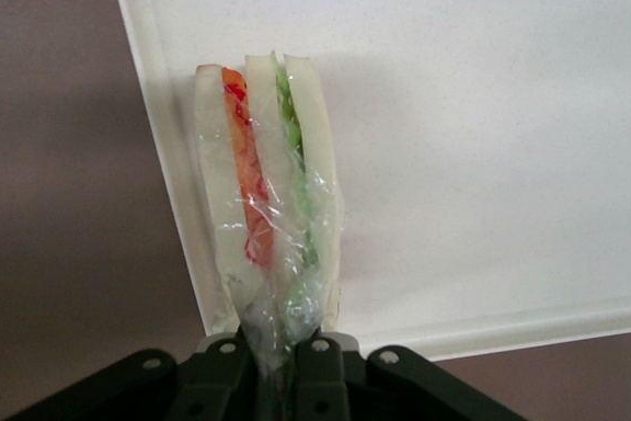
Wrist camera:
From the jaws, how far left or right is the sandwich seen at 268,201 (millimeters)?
left 11 mm
